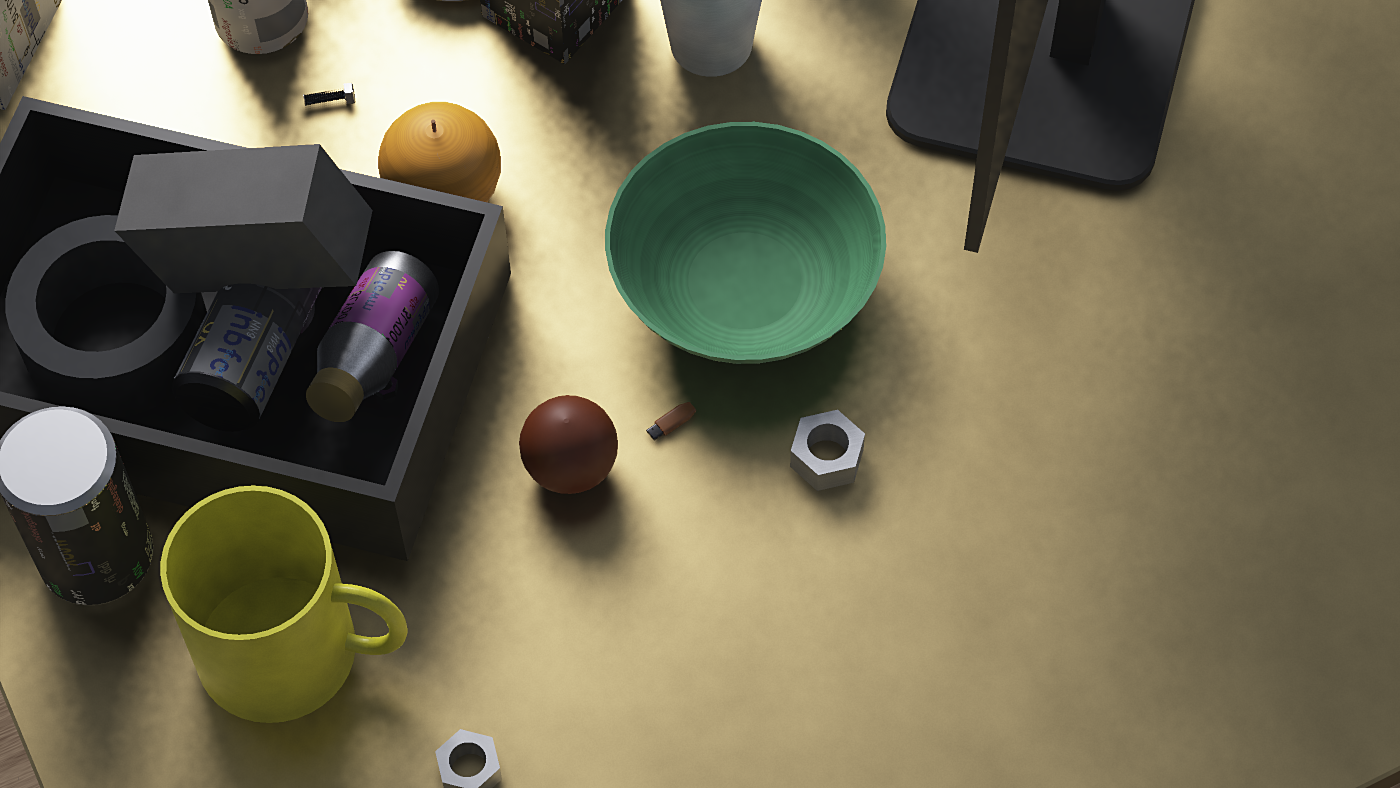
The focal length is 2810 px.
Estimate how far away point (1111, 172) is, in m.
1.721
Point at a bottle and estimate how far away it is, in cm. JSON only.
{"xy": [371, 334], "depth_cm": 160.5}
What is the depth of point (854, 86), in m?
1.766
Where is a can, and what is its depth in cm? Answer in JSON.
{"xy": [240, 353], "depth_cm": 158.5}
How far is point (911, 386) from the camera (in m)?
1.661
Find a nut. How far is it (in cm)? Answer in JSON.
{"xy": [829, 431], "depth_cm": 163.4}
